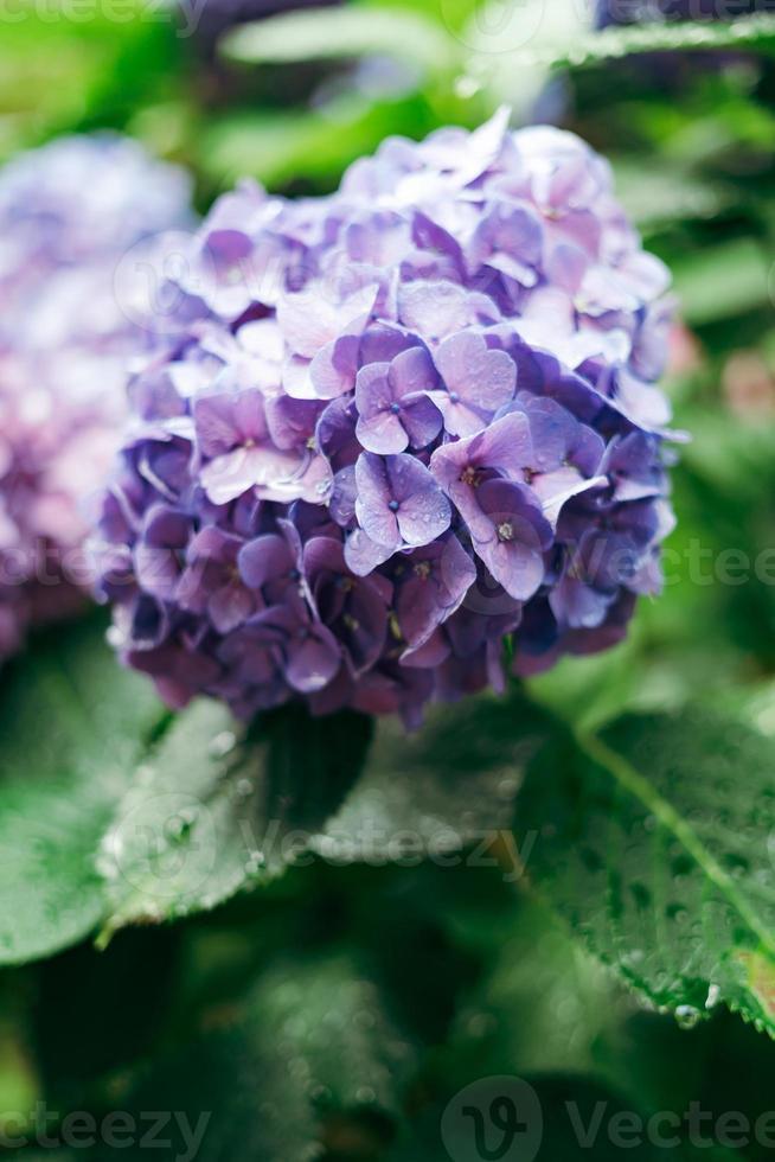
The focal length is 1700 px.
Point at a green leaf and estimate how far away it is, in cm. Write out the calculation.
Pixel: (224, 808)
Opposite edges: (108, 891), (364, 715)
Span in pixels = sqrt((364 - 108)**2 + (891 - 715)**2) = 311 px
Real span ~ 7.8 cm
Distance = focal length * real span / span in pixels = 1700 * 7.8 / 311 = 42.6 cm
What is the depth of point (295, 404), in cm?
39.4
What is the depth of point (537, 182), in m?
0.43
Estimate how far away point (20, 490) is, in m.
0.53
